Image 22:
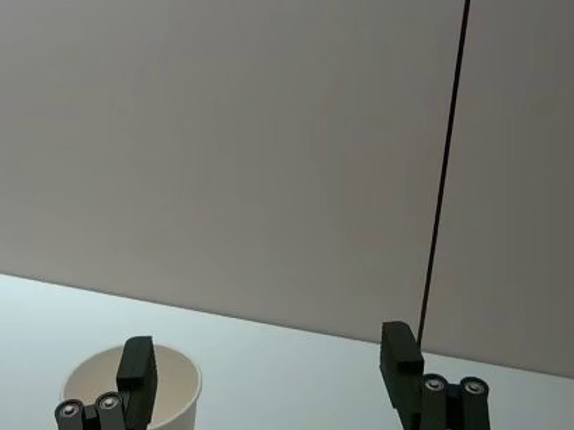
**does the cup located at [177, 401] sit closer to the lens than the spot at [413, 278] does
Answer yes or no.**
Yes.

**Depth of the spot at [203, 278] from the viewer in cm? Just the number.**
62.5

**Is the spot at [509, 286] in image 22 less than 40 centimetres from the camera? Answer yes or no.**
No.

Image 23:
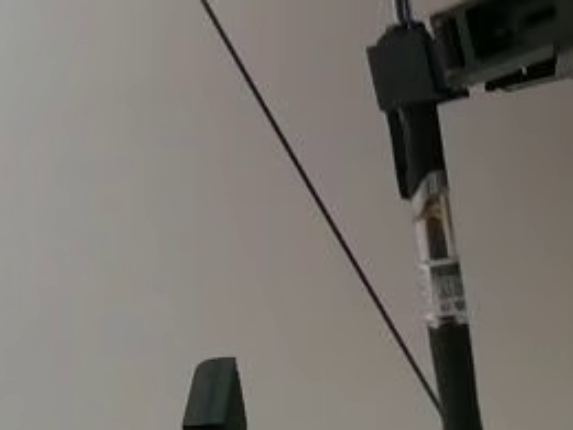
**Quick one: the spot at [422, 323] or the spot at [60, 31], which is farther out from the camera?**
spot at [422, 323]

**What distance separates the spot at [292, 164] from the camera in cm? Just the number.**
56.9

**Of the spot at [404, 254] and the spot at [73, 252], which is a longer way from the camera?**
spot at [404, 254]

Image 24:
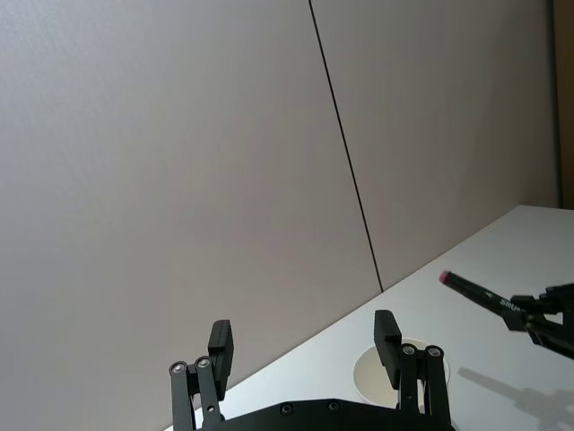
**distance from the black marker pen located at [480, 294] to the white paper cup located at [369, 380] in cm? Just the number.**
13.2

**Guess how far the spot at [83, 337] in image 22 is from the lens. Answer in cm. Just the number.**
55.8

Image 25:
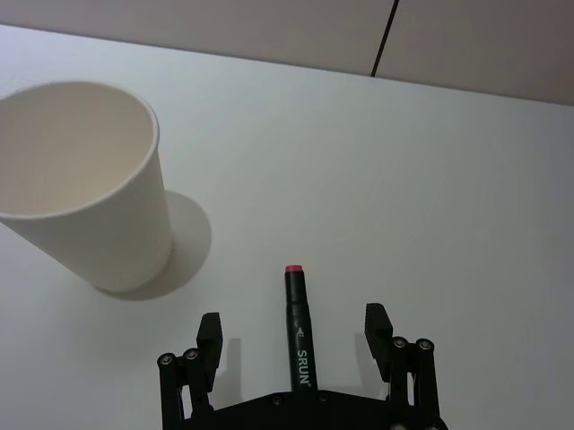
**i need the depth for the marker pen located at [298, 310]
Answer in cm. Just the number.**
22.8

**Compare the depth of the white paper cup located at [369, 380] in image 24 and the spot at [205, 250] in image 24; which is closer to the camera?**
white paper cup located at [369, 380] in image 24

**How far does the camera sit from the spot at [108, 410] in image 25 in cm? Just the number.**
21.8

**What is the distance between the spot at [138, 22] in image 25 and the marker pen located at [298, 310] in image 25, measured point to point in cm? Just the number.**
34.9

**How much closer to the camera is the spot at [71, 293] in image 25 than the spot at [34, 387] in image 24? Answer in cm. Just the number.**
13.8

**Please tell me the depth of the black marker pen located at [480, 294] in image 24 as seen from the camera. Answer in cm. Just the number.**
32.3

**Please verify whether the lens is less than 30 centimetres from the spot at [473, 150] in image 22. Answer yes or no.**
No.

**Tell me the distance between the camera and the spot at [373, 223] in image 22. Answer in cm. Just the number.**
54.5

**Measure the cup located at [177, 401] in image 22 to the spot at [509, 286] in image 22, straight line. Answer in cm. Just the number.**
33.0

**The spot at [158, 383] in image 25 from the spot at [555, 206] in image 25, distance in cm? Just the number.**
33.8

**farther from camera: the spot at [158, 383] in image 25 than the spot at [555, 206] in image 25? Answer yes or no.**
No.

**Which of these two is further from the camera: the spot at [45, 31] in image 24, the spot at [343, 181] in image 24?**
spot at [343, 181] in image 24

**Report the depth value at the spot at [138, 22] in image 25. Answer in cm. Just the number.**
37.6

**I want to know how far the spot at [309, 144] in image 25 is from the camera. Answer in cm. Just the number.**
31.8

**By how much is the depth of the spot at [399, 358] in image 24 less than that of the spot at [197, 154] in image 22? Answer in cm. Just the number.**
41.0

